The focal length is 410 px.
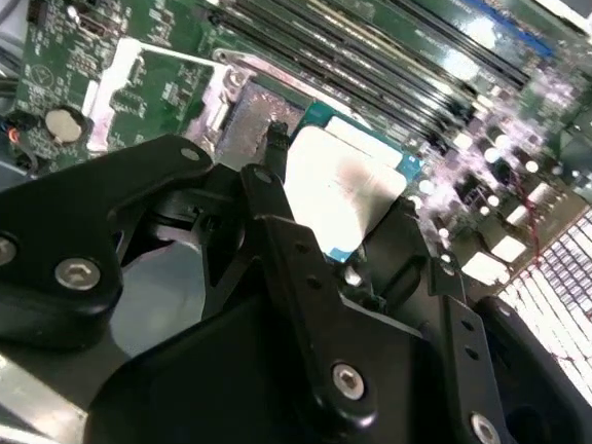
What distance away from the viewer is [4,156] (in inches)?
9.93

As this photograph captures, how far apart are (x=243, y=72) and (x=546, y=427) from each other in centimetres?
19.5

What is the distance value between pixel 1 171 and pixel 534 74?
312 mm

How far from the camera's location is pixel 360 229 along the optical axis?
0.506 ft

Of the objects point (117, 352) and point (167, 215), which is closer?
point (117, 352)

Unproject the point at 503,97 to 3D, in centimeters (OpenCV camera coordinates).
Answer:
(11.5, -6.9, 22.0)

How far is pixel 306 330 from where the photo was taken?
0.066m

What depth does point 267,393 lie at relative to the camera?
6.2 centimetres

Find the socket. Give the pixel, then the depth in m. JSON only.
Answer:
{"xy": [246, 120], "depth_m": 0.231}

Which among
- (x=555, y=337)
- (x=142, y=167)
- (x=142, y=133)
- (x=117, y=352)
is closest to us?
(x=117, y=352)

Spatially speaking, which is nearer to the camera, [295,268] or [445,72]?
[295,268]

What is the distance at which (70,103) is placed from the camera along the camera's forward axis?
0.768 ft

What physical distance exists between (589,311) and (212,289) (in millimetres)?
188

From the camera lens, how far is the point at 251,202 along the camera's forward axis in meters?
0.096

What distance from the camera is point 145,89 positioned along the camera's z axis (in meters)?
0.228

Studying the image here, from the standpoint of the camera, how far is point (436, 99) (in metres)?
0.220

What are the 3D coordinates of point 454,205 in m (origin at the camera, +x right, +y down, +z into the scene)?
(0.102, -0.011, 0.259)

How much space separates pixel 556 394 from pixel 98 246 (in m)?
0.097

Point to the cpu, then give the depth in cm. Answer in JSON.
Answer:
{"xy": [342, 187], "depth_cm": 14.4}
